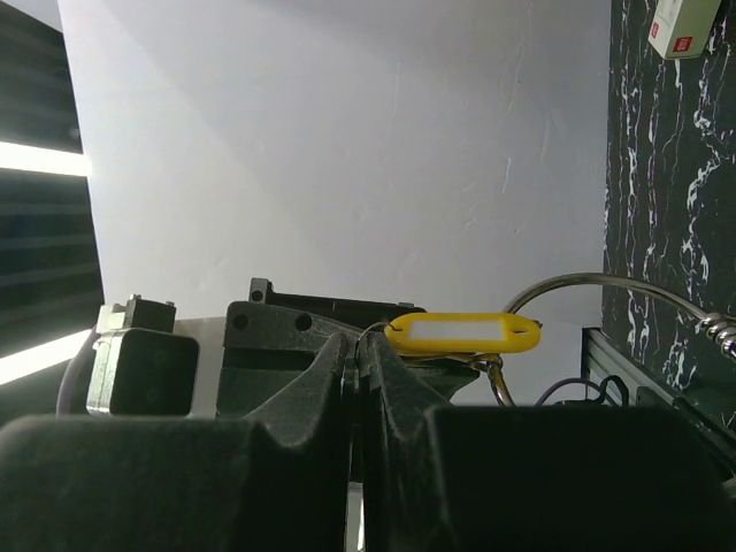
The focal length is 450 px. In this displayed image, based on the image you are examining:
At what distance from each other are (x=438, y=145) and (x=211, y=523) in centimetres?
77.1

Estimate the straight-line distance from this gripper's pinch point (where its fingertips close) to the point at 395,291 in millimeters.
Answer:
671

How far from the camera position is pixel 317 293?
843mm

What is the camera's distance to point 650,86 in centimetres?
52.8

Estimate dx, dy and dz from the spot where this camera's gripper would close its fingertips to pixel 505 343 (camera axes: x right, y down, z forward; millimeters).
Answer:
(54, 4, 3)

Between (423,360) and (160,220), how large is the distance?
827 millimetres

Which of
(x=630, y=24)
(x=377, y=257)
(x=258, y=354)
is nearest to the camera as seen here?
(x=258, y=354)

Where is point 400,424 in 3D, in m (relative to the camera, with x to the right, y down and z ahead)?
(0.005, 0.023, 0.072)

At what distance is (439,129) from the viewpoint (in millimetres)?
747

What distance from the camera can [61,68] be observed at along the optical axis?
2308 millimetres

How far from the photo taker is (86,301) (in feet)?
8.173

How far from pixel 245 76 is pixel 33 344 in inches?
82.77

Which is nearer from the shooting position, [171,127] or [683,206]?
[683,206]

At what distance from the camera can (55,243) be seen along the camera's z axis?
2290 mm

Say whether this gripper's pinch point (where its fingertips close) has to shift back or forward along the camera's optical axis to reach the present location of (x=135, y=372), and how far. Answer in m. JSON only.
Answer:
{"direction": "forward", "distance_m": 0.060}

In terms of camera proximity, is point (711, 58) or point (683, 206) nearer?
point (711, 58)

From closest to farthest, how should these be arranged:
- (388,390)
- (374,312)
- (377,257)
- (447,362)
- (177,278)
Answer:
(388,390)
(447,362)
(374,312)
(377,257)
(177,278)

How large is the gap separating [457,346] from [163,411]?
0.150 m

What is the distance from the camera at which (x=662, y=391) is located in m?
0.497

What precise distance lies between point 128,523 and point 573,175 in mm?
796

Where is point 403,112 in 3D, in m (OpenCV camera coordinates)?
(0.057, -0.280, 0.752)

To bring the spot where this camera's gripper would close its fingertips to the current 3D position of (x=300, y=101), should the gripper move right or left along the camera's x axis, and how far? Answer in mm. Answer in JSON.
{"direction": "left", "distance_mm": 109}

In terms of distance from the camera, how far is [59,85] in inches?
90.46

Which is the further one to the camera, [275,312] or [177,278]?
[177,278]

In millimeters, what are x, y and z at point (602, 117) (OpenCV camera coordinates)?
(362, -252, 696)

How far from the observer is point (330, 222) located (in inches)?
31.92

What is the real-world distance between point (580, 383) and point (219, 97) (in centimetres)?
80.8
